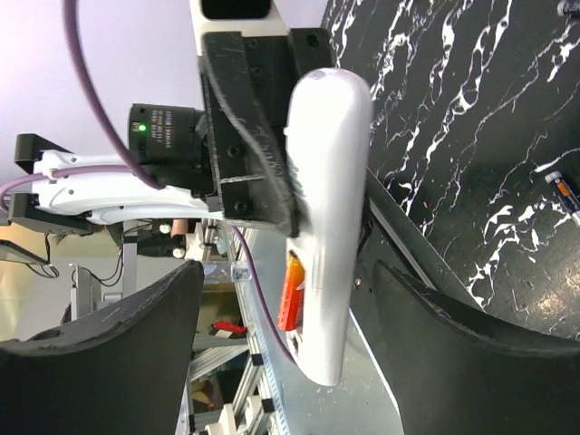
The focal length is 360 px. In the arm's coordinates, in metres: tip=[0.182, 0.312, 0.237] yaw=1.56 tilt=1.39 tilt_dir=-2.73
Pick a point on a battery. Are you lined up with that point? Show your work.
Battery: pixel (560, 185)
Where the gripper would land, going straight down: (298, 267)
Offset right in the picture ≈ -0.004 m
Offset up in the picture ≈ 0.066 m
Picture right, in the arm's axes = (cos(yaw), sin(yaw)) = (cos(1.56), sin(1.56)) = (0.011, 1.000)
Picture up, in the arm's axes = (-sin(yaw), cos(yaw)) = (-1.000, 0.011)
Move = offset right × picture right + offset up × picture up = -0.004 × (0.011, 1.000) + 0.066 × (-1.000, 0.011) = (-0.066, -0.003) m
Goal = tip + move = (0.182, 0.312) + (-0.066, -0.003) = (0.116, 0.309) m
Distance to move = √((-0.066)² + (-0.003)²) = 0.066 m
Lined up (within 0.02 m)? 0.066 ≥ 0.02, so no
